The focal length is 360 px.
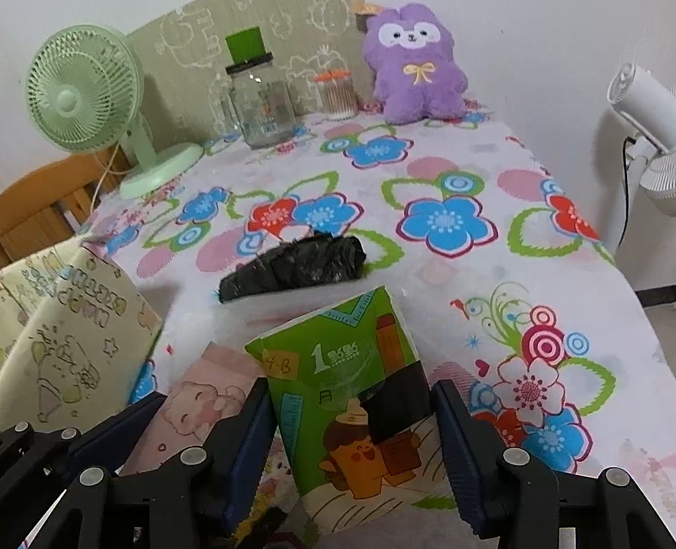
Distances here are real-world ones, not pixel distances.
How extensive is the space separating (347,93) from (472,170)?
0.284 m

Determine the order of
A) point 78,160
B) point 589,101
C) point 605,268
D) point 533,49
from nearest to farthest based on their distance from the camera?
point 605,268
point 533,49
point 589,101
point 78,160

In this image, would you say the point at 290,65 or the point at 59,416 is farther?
the point at 290,65

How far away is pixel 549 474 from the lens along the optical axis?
62 millimetres

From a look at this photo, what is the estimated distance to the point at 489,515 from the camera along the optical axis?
0.058 meters

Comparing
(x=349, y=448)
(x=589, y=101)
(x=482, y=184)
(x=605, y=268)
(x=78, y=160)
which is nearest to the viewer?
(x=349, y=448)

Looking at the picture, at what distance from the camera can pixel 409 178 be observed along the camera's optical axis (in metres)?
0.349

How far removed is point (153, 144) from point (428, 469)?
78.4 centimetres

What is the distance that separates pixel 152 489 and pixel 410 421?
0.077 m

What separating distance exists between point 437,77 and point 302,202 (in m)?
0.276

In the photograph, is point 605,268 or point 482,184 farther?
point 482,184

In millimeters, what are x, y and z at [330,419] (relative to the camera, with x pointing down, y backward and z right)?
(45, -105, -3)

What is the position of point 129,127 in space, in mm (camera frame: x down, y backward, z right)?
(-231, -452, -323)

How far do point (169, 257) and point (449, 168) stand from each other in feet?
1.004

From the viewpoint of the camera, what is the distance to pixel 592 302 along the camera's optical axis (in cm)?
19.1

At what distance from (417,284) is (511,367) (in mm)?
87

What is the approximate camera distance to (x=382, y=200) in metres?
0.328

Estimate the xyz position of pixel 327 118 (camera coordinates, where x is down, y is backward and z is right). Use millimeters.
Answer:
(-265, -566, -19)

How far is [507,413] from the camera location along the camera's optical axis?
6.14 inches

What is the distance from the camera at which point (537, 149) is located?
2.027 ft

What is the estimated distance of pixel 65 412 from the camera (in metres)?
0.155

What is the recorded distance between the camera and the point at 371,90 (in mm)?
584

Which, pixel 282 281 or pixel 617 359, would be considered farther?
pixel 282 281
